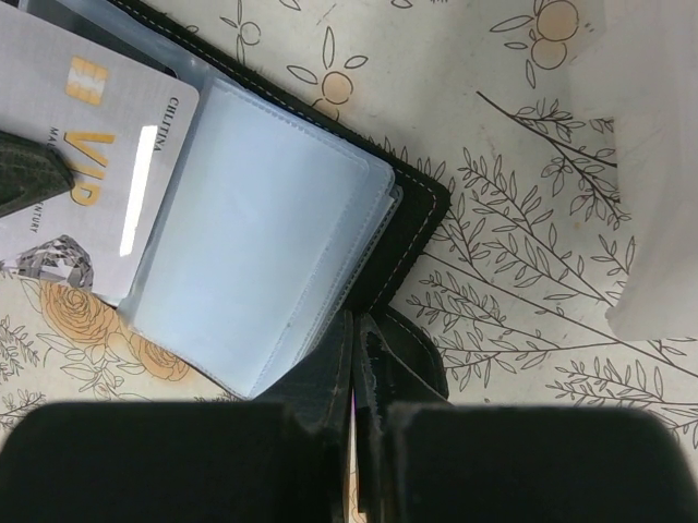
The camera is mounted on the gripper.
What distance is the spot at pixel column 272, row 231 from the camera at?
144 mm
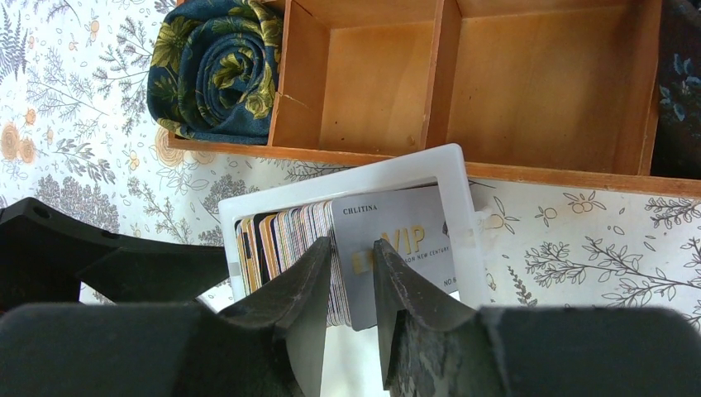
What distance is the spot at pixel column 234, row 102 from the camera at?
230 mm
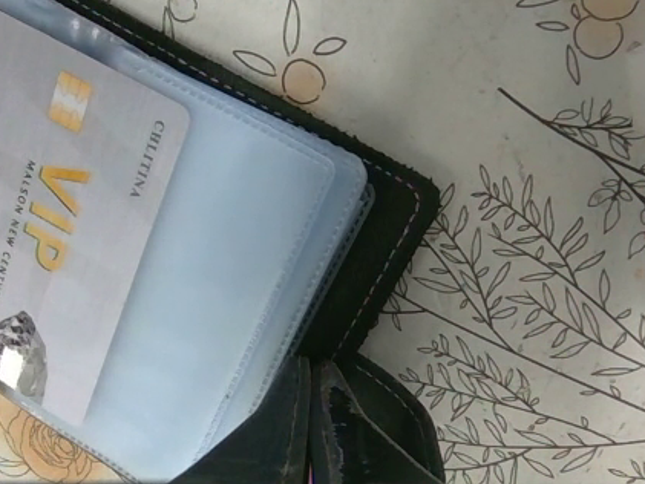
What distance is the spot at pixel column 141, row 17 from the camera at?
150 mm
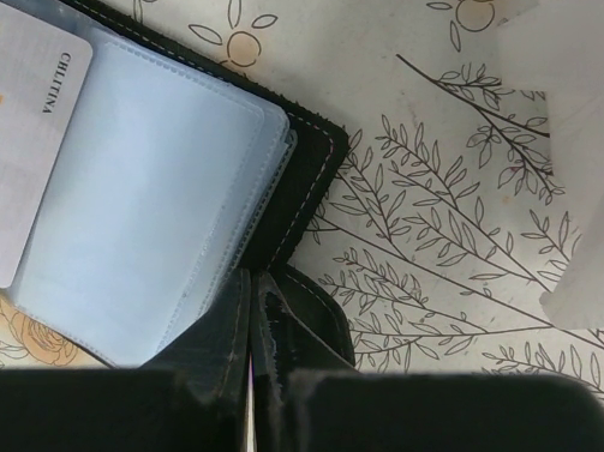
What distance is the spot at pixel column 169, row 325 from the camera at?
152 mm
